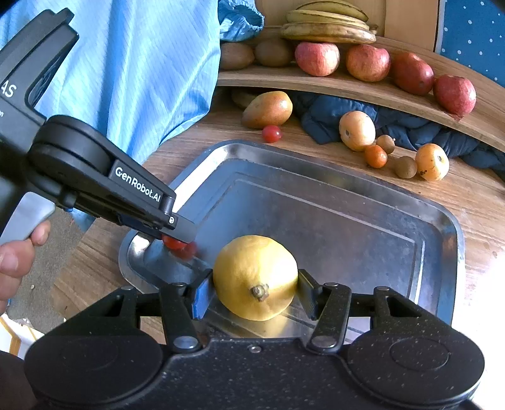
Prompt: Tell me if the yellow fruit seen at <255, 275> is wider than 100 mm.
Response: No

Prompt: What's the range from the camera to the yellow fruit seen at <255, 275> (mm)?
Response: 117 mm

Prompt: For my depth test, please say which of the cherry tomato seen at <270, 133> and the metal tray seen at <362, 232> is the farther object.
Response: The cherry tomato

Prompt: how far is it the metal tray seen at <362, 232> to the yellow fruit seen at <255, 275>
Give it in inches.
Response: 5.2 in

